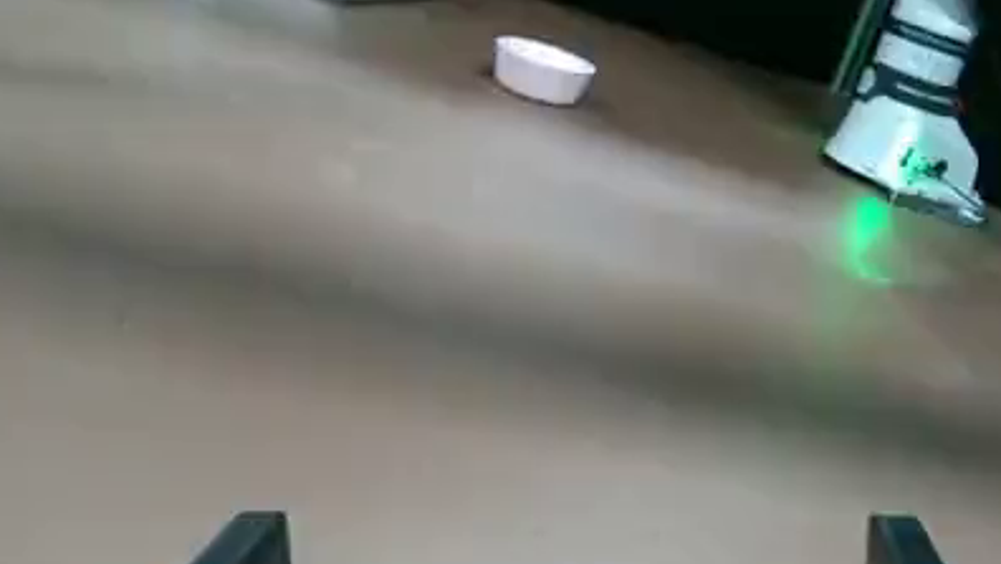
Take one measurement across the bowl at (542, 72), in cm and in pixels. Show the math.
Real span ≈ 11.1 cm
Edge pixels: (496, 57), (587, 87)
Span in pixels = √((587 − 496)² + (87 − 57)²) = 96 px
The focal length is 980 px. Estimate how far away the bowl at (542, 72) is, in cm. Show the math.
Depth = focal length × real span ÷ span in pixels = 980 × 11.1 ÷ 96 = 113.3 cm
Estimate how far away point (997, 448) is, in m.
0.659
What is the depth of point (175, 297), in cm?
50.9
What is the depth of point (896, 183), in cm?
125.4
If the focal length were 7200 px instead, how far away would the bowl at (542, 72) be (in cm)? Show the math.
Depth = focal length × real span ÷ span in pixels = 7200 × 11.1 ÷ 96 = 832.5 cm
